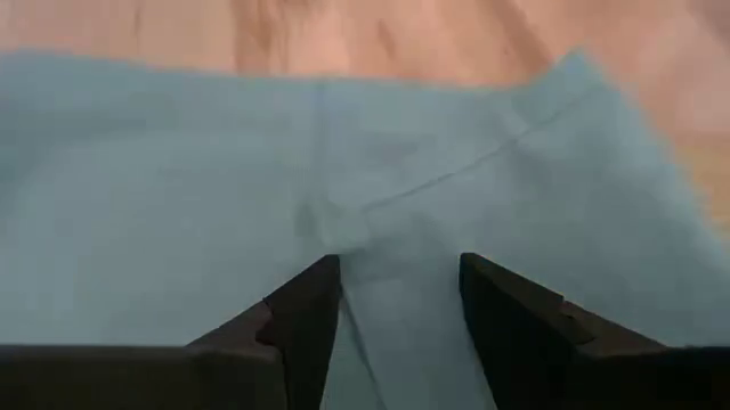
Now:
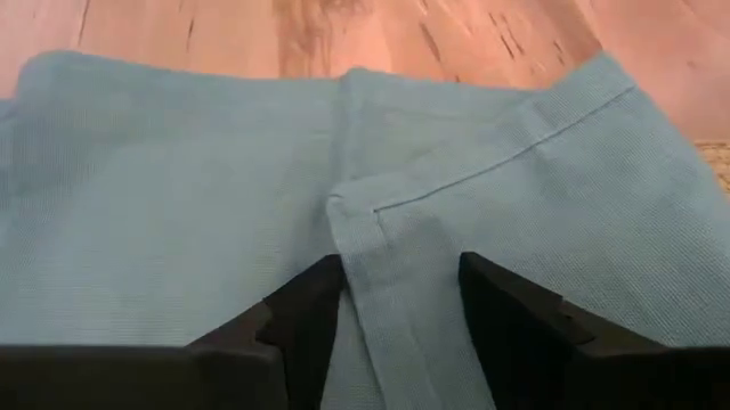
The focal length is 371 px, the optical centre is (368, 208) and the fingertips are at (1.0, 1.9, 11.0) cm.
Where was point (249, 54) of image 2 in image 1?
[204, 46]
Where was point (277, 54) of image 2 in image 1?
[233, 45]
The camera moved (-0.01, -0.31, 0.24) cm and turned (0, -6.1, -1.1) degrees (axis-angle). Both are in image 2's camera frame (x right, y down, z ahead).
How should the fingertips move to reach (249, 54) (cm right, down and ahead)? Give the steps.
Same point in image 1: (204, 46)
Lens distortion: small
Without the rotation = (204, 46) rotated by (0, 6.1, 1.1) degrees = (252, 50)
Disparity in y = 50 - 54 = -4 px, too small to triangulate
Depth by eye ≈ 14.6 cm
Right of the camera = (x - centre x) * depth / focal length = (249 - 368) * 14.6 / 371 = -4.7 cm
Down from the camera = (y - centre y) * depth / focal length = (54 - 208) * 14.6 / 371 = -6.1 cm
Offset = (right, down, depth) - fingertips = (-4.7, -6.1, 14.6) - (1.0, 1.9, 11.0) = (-5.7, -8.0, 3.6) cm
Would closing now pinch that exact spot? no
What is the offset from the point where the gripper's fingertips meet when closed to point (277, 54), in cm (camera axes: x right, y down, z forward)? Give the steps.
Same point in image 1: (233, 45)
Lens distortion: small
Without the rotation = (233, 45) rotated by (0, 6.1, 1.1) degrees = (279, 48)
Disparity in y = 48 - 54 = -6 px, too small to triangulate
Depth by eye ≈ 14.6 cm
Right of the camera = (x - centre x) * depth / focal length = (277 - 368) * 14.6 / 371 = -3.6 cm
Down from the camera = (y - centre y) * depth / focal length = (54 - 208) * 14.6 / 371 = -6.1 cm
Offset = (right, down, depth) - fingertips = (-3.6, -6.1, 14.6) - (1.0, 1.9, 11.0) = (-4.6, -8.0, 3.6) cm
Would closing now pinch that exact spot? no
